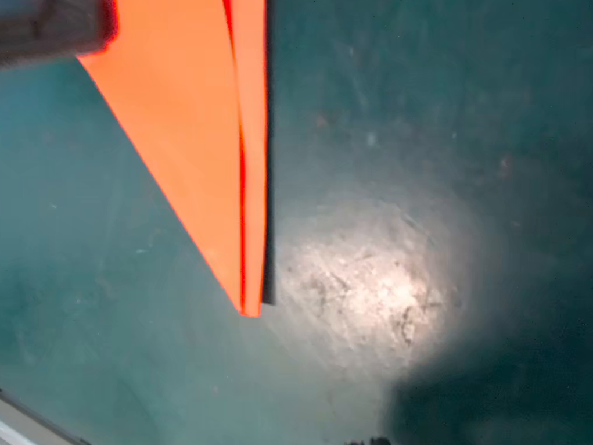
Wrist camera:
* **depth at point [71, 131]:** 151 mm
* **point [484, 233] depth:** 78 mm
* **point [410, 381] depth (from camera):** 93 mm
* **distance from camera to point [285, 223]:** 107 mm
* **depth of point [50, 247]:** 175 mm
